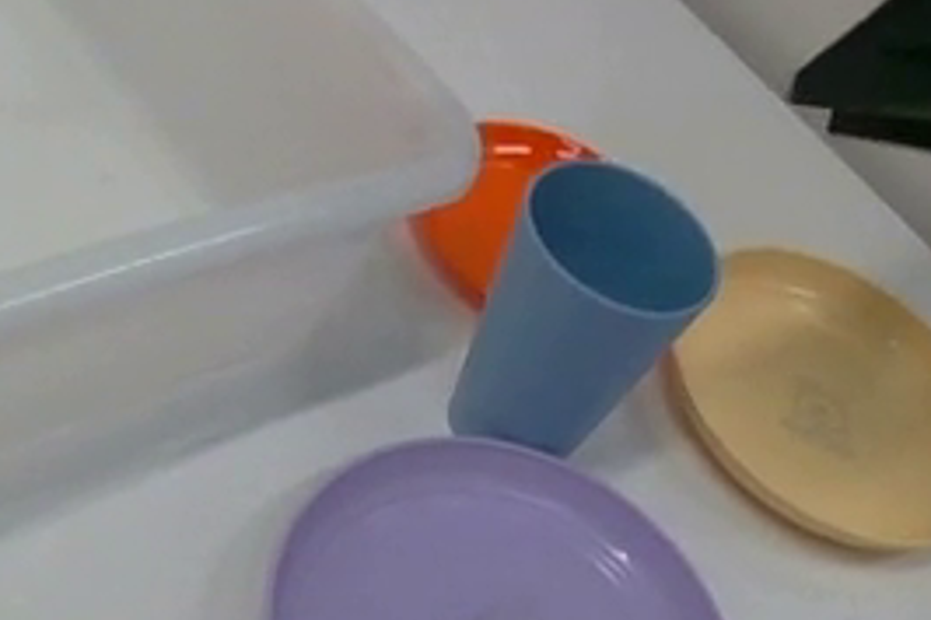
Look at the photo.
Which side of the image would the plain tan plate near (x=820, y=394) move toward on its way to the orange plate near (x=463, y=236), the left or the right?
Answer: left
Measured against the plain tan plate near (x=820, y=394), does the blue cup sit left or right in the frame?
Answer: left
which way does the orange plate near (x=463, y=236) move in the image to get to the plain tan plate near (x=820, y=394), up or down?
Answer: down
Does the width of the blue cup exceed 4 in?
Answer: No.
